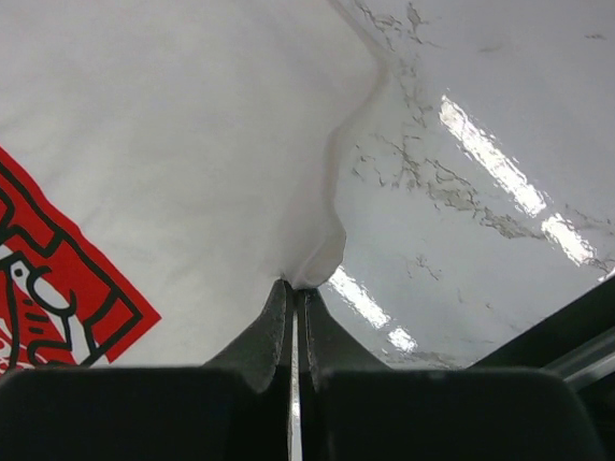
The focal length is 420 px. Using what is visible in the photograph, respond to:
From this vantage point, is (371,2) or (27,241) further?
(27,241)

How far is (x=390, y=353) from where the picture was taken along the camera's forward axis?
0.268 m

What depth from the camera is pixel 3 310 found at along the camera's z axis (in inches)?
12.98

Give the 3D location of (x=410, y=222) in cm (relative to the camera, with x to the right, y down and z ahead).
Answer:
(5.8, -0.4, 24.0)

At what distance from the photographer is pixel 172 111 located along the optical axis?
0.249 metres

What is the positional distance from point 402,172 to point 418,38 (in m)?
0.068

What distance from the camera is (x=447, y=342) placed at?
25.7 centimetres

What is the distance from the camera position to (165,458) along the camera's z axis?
0.098 feet

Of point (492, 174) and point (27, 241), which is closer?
point (492, 174)

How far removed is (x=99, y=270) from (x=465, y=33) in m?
0.274

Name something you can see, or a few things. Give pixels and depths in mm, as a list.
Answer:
- shirt [154,134]: 256 mm

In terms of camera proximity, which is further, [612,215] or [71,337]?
[71,337]

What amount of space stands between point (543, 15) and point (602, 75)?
4.0cm

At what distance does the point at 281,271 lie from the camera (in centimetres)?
26.7

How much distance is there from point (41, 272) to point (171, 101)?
0.172 m

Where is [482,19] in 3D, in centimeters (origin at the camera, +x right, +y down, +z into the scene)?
(8.4, -10.2, 20.2)

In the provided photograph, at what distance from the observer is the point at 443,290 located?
248mm

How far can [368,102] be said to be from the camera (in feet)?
0.737
